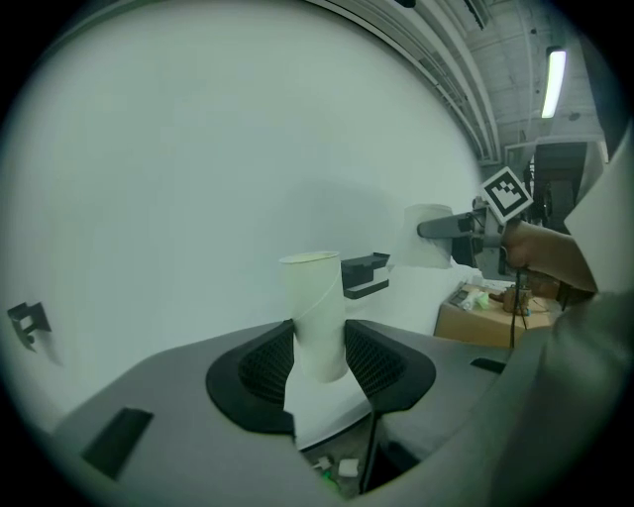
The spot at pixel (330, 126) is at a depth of 35 cm.
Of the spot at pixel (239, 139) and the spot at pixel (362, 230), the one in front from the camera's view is the spot at pixel (239, 139).
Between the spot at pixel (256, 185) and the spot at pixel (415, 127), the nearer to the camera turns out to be the spot at pixel (256, 185).
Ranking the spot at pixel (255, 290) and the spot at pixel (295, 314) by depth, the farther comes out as the spot at pixel (255, 290).
